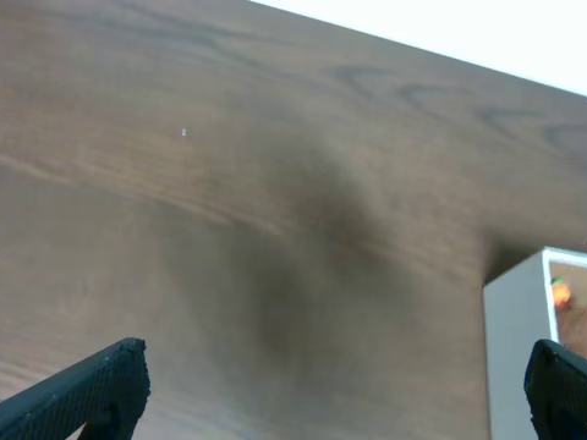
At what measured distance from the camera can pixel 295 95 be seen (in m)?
0.490

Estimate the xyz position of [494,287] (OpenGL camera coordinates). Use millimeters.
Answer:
(194, -66, -365)

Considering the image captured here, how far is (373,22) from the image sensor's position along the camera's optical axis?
0.537 m

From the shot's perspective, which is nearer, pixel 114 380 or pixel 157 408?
pixel 114 380

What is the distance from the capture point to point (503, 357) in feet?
1.071

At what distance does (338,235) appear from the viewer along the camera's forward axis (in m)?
0.405

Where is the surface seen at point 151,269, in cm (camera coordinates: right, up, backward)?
(-12.8, -4.5, -37.5)

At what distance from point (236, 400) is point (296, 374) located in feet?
0.172

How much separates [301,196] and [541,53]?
39.5cm

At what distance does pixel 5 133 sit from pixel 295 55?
0.334 meters

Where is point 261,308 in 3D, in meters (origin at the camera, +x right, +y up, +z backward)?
(-0.028, -0.081, -0.365)

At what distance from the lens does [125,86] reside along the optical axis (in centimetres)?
47.3

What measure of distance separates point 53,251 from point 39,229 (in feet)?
0.089

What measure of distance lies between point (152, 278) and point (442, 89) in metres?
0.424

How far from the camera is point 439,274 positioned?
1.293 feet

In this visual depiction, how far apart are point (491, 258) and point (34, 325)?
16.94 inches

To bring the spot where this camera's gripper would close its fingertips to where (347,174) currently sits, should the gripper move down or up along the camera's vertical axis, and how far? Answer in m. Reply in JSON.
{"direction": "up", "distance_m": 0.085}

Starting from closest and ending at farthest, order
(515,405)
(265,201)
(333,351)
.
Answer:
(515,405) → (333,351) → (265,201)

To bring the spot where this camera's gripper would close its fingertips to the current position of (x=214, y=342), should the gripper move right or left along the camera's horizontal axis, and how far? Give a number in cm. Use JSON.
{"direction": "left", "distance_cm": 7.5}

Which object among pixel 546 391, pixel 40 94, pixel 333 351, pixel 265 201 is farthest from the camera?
pixel 40 94

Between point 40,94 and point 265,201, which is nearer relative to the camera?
point 265,201

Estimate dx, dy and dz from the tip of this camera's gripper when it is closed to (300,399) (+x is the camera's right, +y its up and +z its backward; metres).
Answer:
(-0.002, -0.116, -0.237)

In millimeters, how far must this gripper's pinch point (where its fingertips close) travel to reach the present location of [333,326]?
276

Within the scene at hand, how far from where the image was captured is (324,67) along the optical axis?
51.7cm

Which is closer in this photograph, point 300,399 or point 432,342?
point 300,399

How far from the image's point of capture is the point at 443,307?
1.239 feet

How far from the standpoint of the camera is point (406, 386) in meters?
0.342
